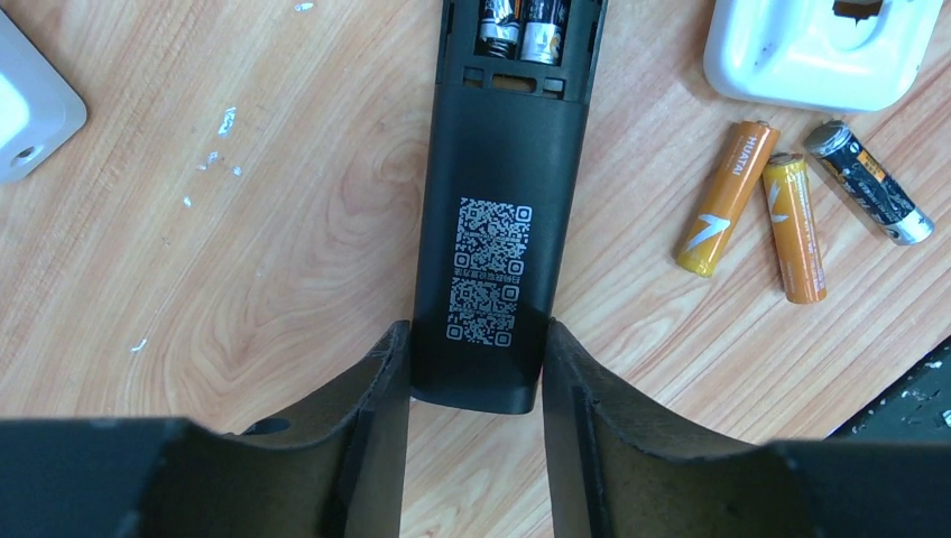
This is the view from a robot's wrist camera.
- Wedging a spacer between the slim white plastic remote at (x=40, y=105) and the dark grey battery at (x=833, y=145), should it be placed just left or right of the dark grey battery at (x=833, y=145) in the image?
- left
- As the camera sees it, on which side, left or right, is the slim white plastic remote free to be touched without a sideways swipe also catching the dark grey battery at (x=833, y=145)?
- left
